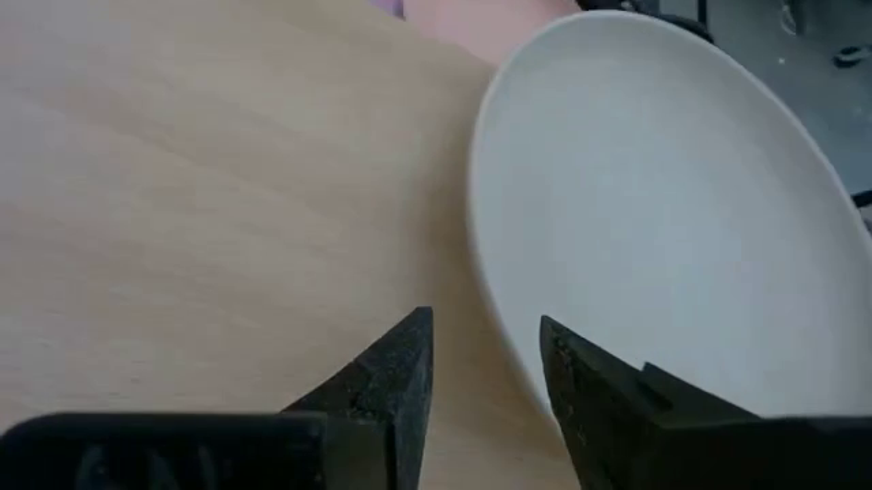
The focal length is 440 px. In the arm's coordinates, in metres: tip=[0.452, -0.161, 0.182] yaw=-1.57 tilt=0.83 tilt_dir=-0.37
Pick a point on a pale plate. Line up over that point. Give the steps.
Pale plate: pixel (668, 225)
Where the gripper would land: (438, 343)
Offset right in the picture ≈ 0.106 m
Offset up in the picture ≈ 0.059 m
Picture right, in the arm's axes = (cos(yaw), sin(yaw)) = (cos(-1.57), sin(-1.57)) = (0.001, -1.000)
Picture up, in the arm's axes = (-sin(yaw), cos(yaw)) = (1.000, 0.001)
Move = offset right * picture right + offset up * picture up = 0.106 * (0.001, -1.000) + 0.059 * (1.000, 0.001) = (0.059, -0.106) m
Target = tip + move = (0.452, -0.161) + (0.059, -0.106) = (0.511, -0.267) m
Distance to move = sqrt(0.059^2 + (-0.106)^2) = 0.121 m
Lined up to begin with (within 0.02 m)? 0.121 >= 0.02, so no
